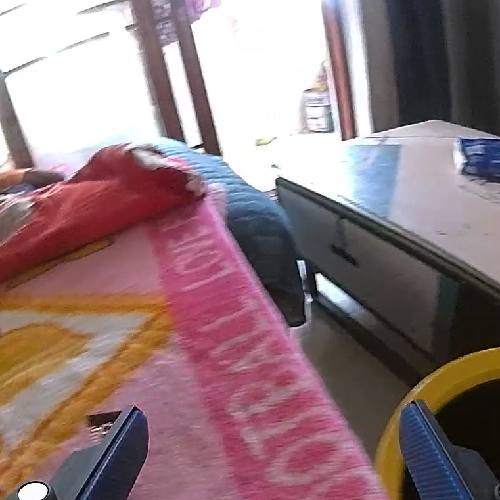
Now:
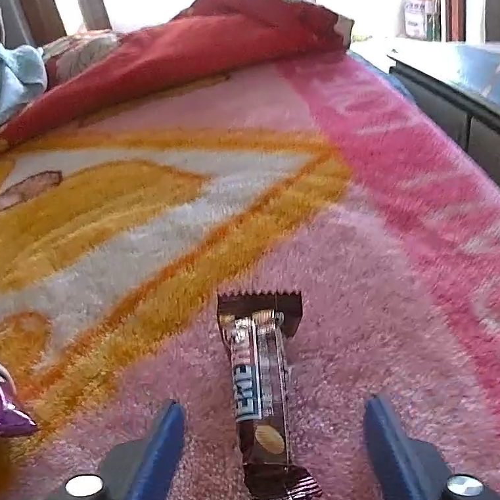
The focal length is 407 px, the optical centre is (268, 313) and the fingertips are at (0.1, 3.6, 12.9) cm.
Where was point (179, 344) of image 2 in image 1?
[71, 444]
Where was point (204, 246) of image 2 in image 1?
[85, 386]
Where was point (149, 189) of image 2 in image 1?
[54, 347]
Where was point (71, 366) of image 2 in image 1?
[15, 461]
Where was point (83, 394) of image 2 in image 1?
[23, 475]
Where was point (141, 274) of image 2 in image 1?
[51, 405]
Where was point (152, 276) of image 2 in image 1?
[57, 406]
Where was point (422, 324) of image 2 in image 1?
[195, 420]
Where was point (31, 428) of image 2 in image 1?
out of view
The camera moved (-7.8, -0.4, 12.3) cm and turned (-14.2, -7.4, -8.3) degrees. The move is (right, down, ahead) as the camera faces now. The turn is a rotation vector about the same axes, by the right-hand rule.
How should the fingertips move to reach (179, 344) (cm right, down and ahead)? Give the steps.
In image 1: (71, 444)
Lens distortion: too large to triangulate
Depth by eye: about 15.9 cm
Right of the camera: about -3.6 cm
Down from the camera: about 1.3 cm
Offset = (right, down, depth) - fingertips = (-3.6, 1.3, 15.9) - (0.1, 3.6, 12.9) = (-3.7, -2.3, 3.0) cm
Between the fingers? no
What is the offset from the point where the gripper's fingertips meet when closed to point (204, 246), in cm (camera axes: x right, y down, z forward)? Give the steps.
In image 1: (85, 386)
Lens distortion: too large to triangulate
Depth by eye: about 19.5 cm
Right of the camera = (x - centre x) * depth / focal length = (204 - 268) * 19.5 / 407 = -3.1 cm
Down from the camera = (y - centre y) * depth / focal length = (246 - 313) * 19.5 / 407 = -3.2 cm
Offset = (right, down, depth) - fingertips = (-3.1, -3.2, 19.5) - (0.1, 3.6, 12.9) = (-3.2, -6.8, 6.6) cm
Between the fingers? no
